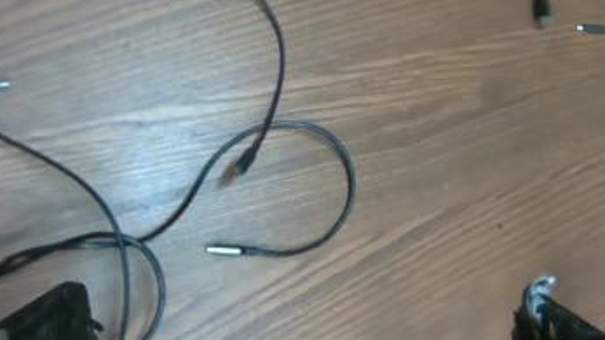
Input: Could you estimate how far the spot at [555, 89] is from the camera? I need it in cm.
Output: I'd estimate 65.4 centimetres.
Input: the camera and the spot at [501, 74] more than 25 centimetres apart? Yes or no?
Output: yes
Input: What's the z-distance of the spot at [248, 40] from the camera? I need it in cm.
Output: The camera is 52.7 centimetres from the spot at [248, 40].
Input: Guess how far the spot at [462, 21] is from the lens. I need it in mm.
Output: It's 618 millimetres away.
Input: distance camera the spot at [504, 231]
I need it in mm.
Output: Roughly 605 millimetres from the viewpoint.
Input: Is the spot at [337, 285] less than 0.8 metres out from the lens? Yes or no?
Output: yes
